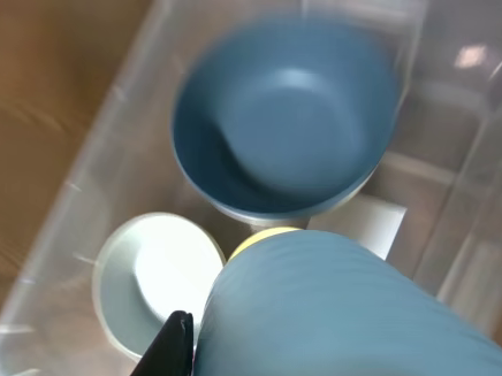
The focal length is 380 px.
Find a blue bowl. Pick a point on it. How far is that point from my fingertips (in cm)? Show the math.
Where the fingertips would meet: at (197, 342), depth ≈ 9.5 cm
Blue bowl: at (284, 116), depth ≈ 33.2 cm
Ahead = object depth - fingertip depth = 33.2 - 9.5 = 23.7 cm
Right of the fingertips ≈ 7.7 cm
Down from the fingertips ≈ -11.4 cm
Total distance = √(ahead² + right² + down²) = √(23.7² + 7.7² + (-11.4)²) = 27.4 cm
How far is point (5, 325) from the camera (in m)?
0.278
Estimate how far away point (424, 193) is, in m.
0.319
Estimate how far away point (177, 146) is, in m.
0.300
